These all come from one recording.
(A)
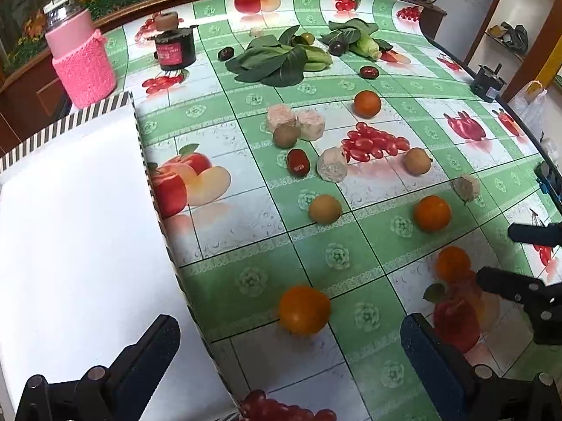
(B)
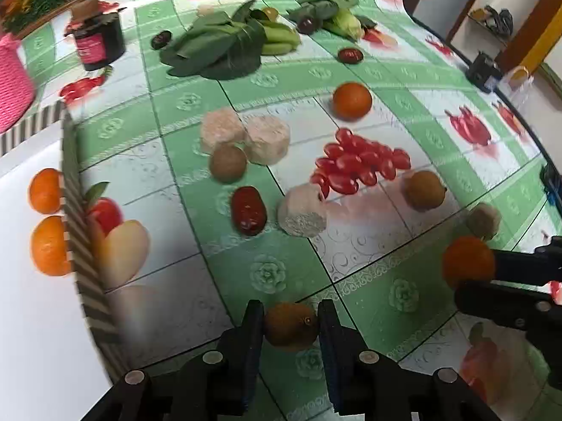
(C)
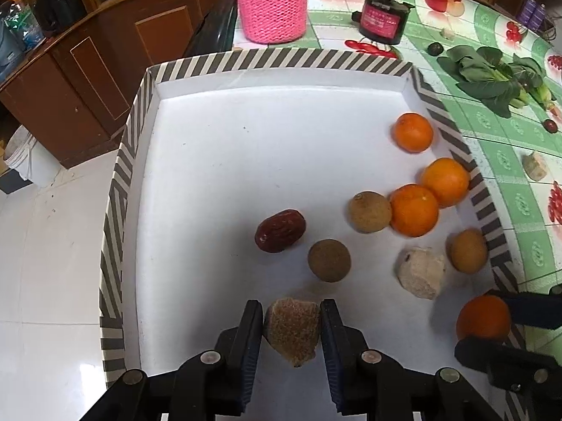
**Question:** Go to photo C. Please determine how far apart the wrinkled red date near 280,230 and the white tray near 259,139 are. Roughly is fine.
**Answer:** Around 8 cm.

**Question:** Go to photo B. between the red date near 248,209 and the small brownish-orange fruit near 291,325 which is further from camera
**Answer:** The red date is further away.

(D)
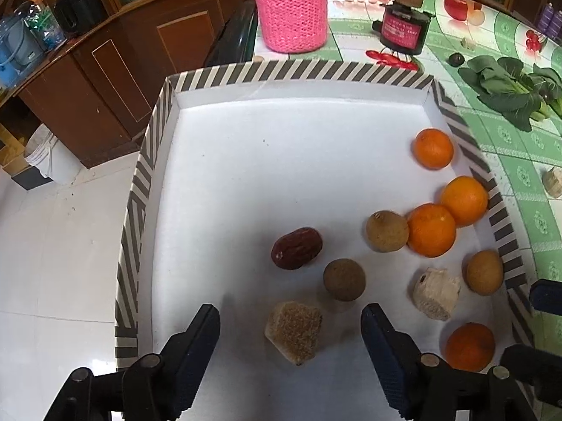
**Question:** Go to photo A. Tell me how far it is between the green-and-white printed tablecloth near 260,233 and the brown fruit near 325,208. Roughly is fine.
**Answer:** About 5 cm.

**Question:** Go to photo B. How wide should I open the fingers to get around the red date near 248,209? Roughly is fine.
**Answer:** I'd estimate 2 cm.

